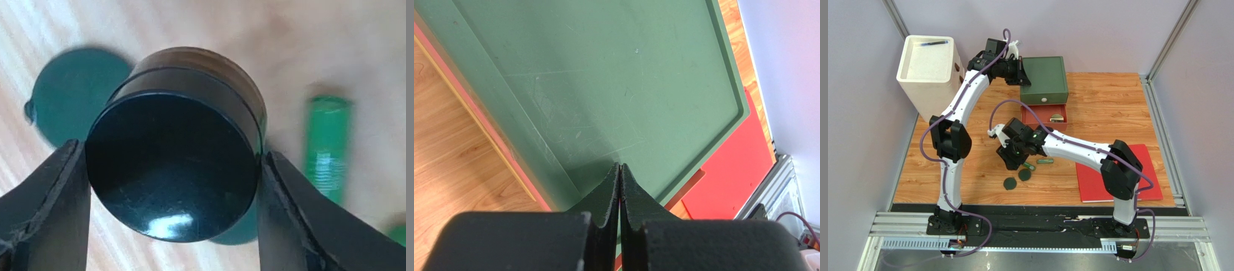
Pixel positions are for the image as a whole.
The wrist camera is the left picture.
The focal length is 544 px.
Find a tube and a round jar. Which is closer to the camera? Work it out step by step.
Tube: pixel (327, 145), depth ≈ 22.9 cm
Round jar: pixel (177, 161), depth ≈ 13.1 cm
Compare the depths: 13.1 < 22.9
Closer: round jar
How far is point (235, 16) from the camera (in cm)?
22.4
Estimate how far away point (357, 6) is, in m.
0.215
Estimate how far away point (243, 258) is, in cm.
25.5
